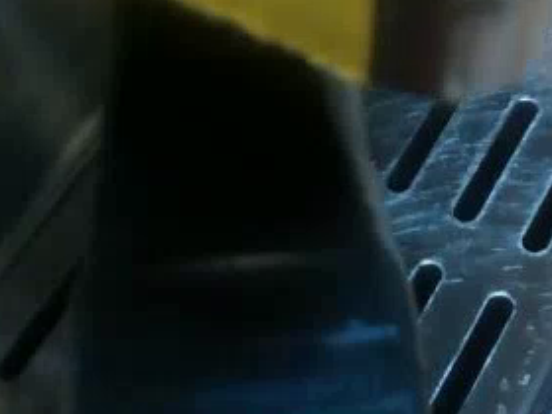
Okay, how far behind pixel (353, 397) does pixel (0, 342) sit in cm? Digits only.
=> 15.9
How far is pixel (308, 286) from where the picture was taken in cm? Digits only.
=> 9.0
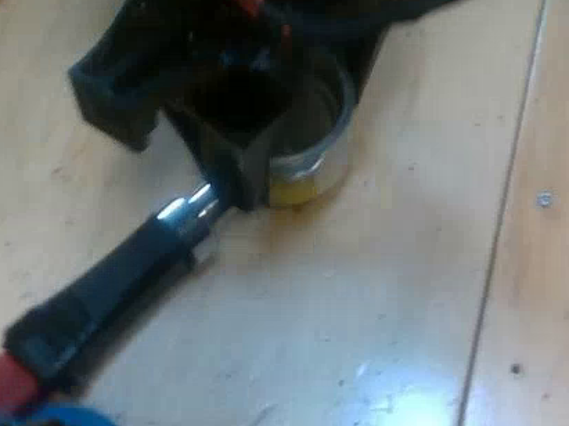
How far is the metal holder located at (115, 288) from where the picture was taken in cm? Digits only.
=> 31.4
